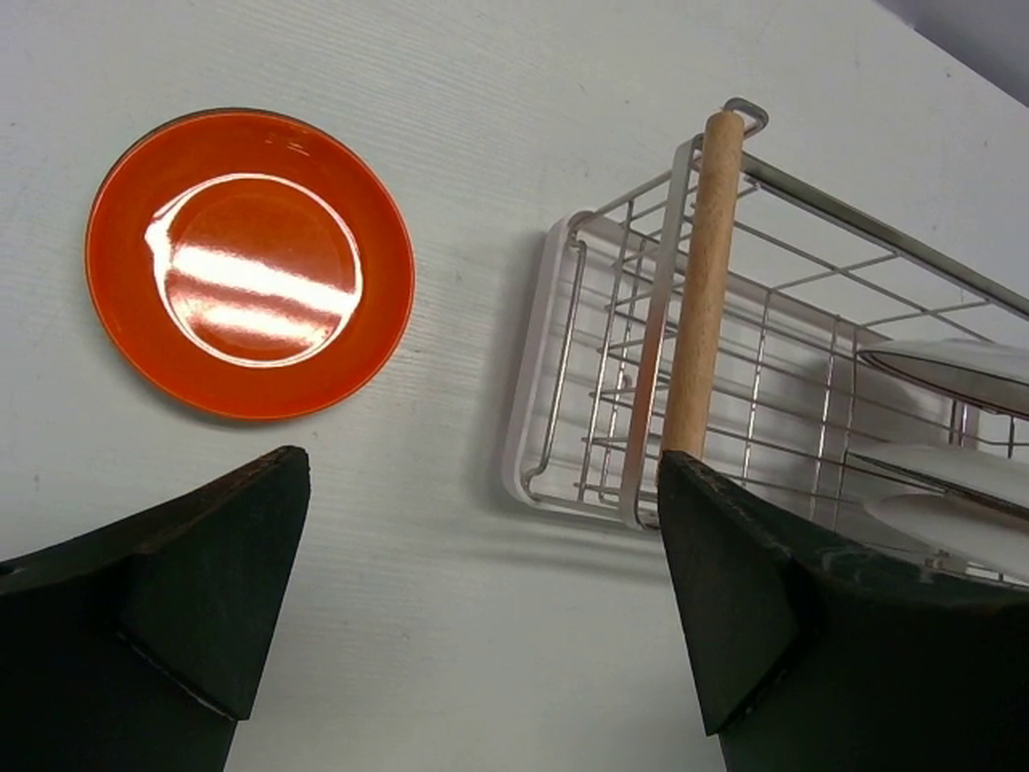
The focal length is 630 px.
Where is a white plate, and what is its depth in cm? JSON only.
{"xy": [988, 537], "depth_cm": 33.7}
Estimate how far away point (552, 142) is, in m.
0.412
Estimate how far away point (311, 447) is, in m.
0.339
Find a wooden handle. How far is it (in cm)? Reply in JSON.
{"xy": [692, 385], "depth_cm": 22.3}
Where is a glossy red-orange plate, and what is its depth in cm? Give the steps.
Pixel: (251, 264)
Edges: (141, 372), (355, 157)
Apparent size = √((355 - 141)² + (372 - 157)²) = 303 px
Actual size ≈ 15.1 cm
Depth = focal length · actual size / apparent size = 630 · 15.1 / 303 = 31.4 cm
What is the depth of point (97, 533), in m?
0.092
